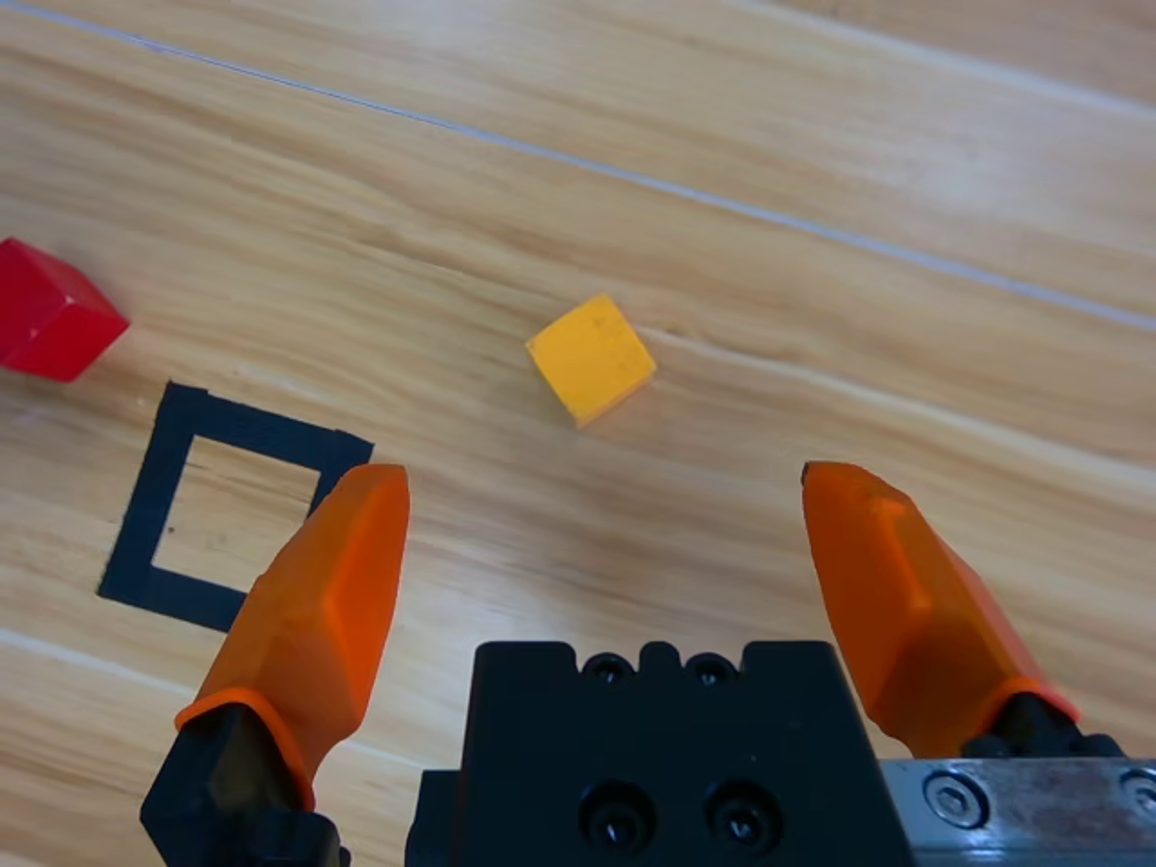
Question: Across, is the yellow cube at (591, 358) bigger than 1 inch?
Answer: yes

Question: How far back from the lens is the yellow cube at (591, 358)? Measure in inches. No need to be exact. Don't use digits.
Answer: eleven inches

